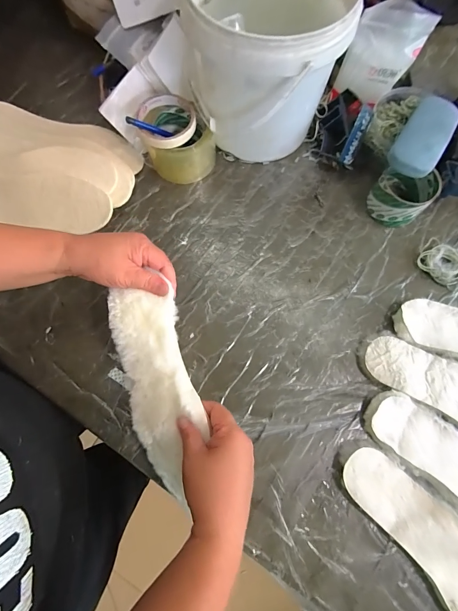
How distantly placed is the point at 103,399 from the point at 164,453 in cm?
12.1

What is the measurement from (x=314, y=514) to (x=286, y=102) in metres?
0.504

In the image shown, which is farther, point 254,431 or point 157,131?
point 157,131

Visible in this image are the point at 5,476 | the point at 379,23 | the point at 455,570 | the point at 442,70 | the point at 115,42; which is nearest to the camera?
the point at 5,476

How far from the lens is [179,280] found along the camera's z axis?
461 millimetres

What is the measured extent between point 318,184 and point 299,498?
0.457 meters

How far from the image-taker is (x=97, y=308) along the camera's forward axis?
1.449 feet

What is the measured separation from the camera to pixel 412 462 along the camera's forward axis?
37.5 cm

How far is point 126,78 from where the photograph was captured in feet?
1.526

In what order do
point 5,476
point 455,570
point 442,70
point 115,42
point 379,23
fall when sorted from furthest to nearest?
point 442,70 > point 115,42 > point 379,23 > point 455,570 > point 5,476

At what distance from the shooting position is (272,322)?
0.443 meters

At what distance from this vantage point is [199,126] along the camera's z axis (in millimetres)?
486

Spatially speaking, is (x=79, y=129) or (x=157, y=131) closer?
(x=157, y=131)

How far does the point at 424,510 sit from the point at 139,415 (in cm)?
35.0

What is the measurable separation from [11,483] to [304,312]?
36.7 cm

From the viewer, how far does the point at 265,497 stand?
37.9 centimetres

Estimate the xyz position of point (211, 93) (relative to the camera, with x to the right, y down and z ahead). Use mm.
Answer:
(-24, -295, 433)

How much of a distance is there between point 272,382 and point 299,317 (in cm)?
10.0

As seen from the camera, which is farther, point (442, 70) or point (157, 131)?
point (442, 70)

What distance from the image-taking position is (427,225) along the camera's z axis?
0.486 m

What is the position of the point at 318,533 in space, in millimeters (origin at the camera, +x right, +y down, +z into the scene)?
(107, 272, 368)

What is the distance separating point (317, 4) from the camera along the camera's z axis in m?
0.429

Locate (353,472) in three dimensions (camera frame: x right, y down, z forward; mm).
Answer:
(149, 200, 370)
